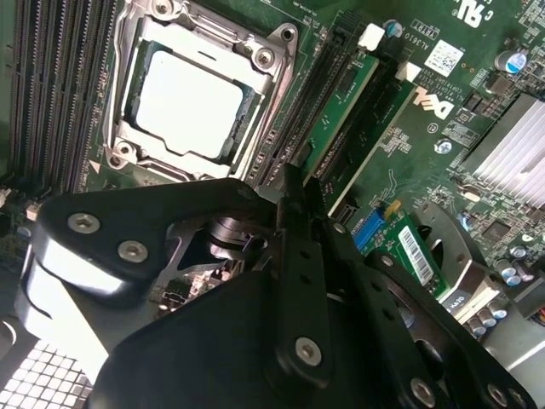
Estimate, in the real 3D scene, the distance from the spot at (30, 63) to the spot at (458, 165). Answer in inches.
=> I'd say 8.5 inches.
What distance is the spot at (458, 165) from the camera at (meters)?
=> Approximately 0.174 meters.
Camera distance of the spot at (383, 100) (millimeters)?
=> 143 millimeters, roughly.
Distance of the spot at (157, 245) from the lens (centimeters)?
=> Close to 7.9 centimeters.
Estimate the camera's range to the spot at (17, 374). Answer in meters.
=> I'd estimate 0.184 meters.
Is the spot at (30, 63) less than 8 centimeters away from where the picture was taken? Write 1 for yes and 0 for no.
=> 0
